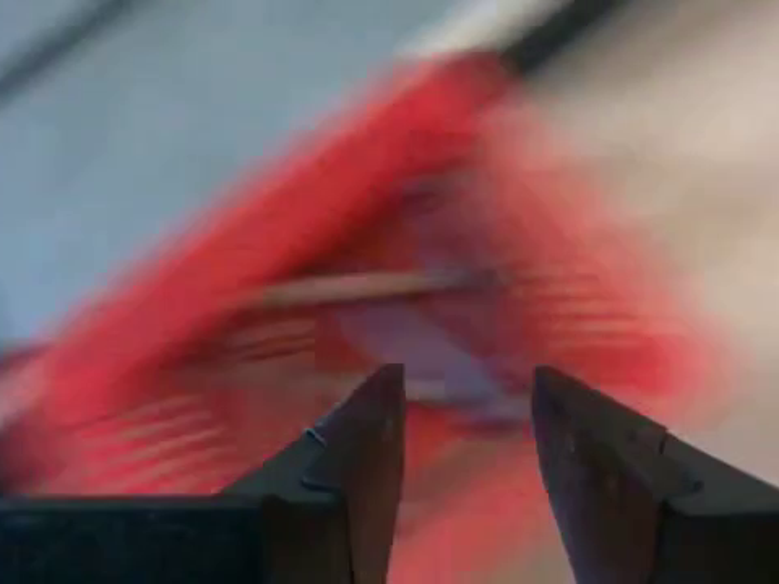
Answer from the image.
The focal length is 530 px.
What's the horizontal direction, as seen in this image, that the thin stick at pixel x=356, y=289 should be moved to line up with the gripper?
right

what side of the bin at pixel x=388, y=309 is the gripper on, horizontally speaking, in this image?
right

